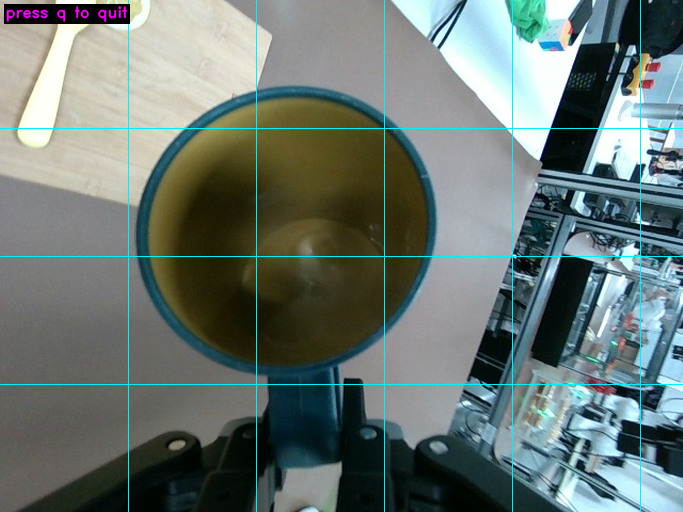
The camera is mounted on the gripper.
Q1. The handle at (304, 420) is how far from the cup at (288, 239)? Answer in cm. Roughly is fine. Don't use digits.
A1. six centimetres

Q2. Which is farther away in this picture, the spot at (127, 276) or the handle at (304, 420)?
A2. the spot at (127, 276)

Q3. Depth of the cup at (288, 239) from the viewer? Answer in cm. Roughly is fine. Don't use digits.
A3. fifteen centimetres

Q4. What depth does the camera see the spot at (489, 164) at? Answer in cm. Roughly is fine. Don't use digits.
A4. one hundred three centimetres

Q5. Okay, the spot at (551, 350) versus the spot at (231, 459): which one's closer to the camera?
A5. the spot at (231, 459)

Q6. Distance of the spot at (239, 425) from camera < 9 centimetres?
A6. no

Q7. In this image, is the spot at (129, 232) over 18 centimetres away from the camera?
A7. yes

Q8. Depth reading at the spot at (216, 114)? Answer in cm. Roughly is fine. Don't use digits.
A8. ten centimetres

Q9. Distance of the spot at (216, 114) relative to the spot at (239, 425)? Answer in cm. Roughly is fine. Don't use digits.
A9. nine centimetres

